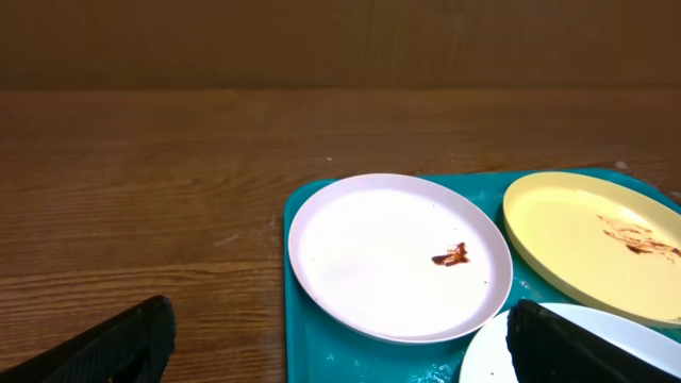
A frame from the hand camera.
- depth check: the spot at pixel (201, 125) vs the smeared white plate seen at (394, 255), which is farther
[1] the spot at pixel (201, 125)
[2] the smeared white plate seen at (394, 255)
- [1] the spot at pixel (201, 125)
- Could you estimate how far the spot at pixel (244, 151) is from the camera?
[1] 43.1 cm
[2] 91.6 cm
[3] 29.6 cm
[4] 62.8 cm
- [1] 43.1 cm
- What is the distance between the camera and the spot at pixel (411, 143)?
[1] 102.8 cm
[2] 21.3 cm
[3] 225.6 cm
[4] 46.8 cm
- [4] 46.8 cm
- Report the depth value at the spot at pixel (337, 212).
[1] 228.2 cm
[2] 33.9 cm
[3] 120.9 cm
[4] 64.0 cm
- [2] 33.9 cm
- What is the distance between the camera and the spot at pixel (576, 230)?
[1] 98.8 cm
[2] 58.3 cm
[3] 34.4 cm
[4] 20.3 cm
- [3] 34.4 cm
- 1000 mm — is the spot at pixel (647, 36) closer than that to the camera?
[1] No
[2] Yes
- [2] Yes
